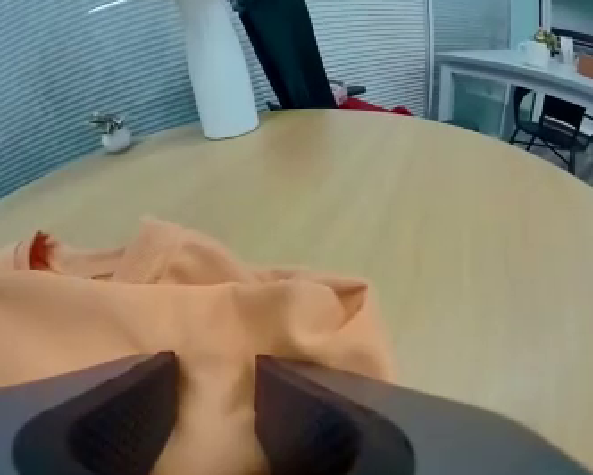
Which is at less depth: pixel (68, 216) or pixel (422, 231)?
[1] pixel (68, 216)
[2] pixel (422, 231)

2

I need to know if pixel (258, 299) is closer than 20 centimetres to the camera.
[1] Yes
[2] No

1

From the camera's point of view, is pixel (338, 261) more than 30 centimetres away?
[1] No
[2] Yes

1

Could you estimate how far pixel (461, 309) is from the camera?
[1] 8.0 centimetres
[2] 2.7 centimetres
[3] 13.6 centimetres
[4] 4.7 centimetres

3

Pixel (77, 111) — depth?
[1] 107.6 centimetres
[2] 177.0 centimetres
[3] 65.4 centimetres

3

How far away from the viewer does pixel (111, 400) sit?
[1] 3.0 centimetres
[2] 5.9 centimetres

2

